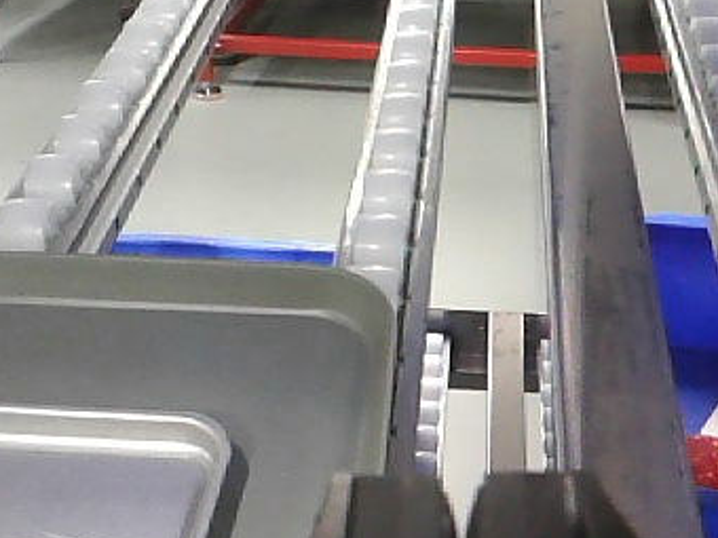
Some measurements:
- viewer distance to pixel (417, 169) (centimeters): 47.5
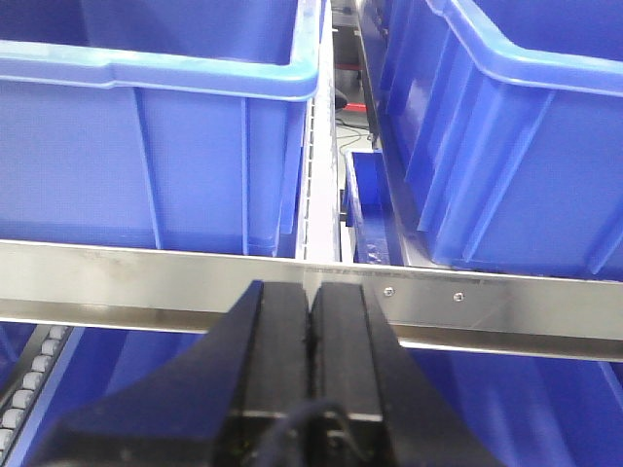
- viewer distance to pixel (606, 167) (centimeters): 30.9
